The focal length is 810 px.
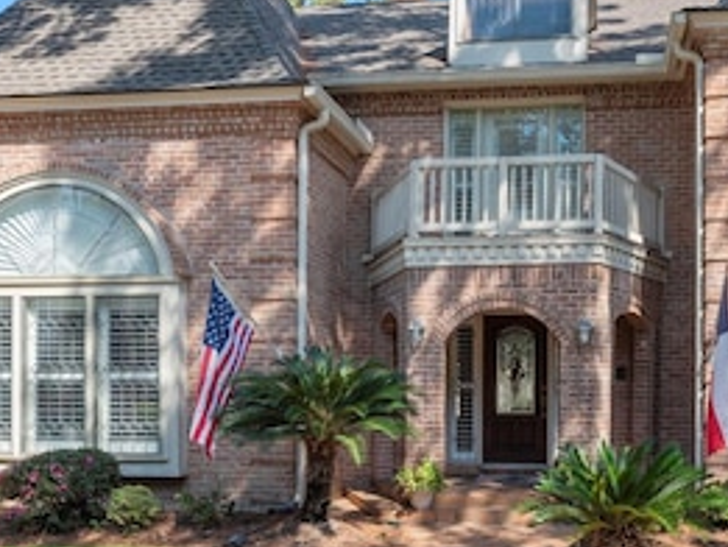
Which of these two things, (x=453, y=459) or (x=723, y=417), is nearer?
(x=723, y=417)

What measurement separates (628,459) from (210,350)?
4.71m

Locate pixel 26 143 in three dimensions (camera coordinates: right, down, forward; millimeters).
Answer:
(-4321, -1626, 12146)

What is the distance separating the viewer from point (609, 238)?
995cm

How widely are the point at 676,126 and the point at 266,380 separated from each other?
6.68m

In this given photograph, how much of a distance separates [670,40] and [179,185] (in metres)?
6.59

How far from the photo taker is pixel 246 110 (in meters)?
11.1

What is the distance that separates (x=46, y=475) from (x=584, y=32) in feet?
30.4

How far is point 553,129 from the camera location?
11977 mm

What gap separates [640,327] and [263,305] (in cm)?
507

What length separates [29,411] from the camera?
11536 millimetres

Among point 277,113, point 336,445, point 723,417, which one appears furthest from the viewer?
point 277,113

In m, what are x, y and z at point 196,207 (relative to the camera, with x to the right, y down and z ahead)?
(-2.06, -0.79, 11.27)

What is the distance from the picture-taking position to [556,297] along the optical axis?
9965 mm

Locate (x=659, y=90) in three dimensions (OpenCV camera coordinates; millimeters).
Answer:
(4212, -2599, 11279)

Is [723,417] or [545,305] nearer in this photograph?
[723,417]

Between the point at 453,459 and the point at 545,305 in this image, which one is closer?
the point at 545,305

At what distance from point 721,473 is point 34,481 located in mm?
8002

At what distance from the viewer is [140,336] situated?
1131 centimetres

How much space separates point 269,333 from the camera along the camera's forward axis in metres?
10.8

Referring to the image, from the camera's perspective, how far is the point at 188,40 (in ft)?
39.8

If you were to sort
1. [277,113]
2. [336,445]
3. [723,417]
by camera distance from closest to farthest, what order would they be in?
[723,417]
[336,445]
[277,113]

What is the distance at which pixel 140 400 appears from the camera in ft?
36.7
